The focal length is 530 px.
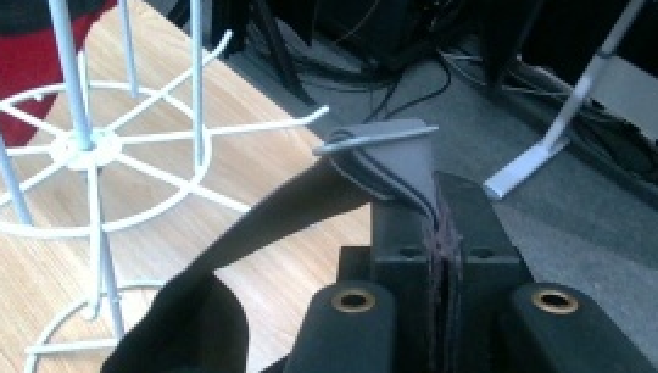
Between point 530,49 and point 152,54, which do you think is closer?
point 152,54

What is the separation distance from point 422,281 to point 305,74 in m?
1.75

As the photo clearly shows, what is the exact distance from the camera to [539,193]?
157.2 cm

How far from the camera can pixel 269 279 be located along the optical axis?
0.45m

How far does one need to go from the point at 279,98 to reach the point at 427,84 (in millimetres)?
577

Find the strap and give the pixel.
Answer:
(371, 164)

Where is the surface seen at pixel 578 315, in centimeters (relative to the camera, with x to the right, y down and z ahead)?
(3.3, 1.7, 6.6)

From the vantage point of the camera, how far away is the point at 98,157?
23.2 cm

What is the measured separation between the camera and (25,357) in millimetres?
369

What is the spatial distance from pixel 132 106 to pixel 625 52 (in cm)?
156.7

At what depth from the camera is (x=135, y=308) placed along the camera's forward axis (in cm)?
40.9

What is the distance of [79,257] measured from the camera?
430 millimetres

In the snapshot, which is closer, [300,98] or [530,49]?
[300,98]

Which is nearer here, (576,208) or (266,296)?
(266,296)

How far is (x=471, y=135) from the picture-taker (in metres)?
1.72

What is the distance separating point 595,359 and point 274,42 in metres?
1.63

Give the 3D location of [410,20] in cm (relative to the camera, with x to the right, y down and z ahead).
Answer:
(26.8, -53.8, 171.1)

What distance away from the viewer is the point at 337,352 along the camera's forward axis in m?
0.06
